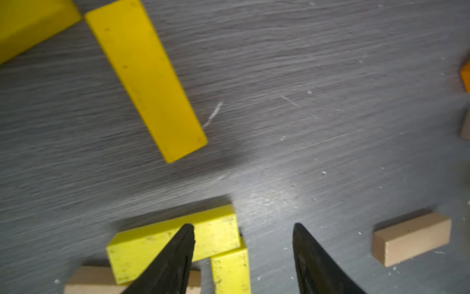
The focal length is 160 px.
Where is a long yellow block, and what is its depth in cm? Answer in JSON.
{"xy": [230, 265], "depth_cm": 12.7}
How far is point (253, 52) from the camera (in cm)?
12.2
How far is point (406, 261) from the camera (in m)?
0.193
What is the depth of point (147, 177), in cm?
11.8
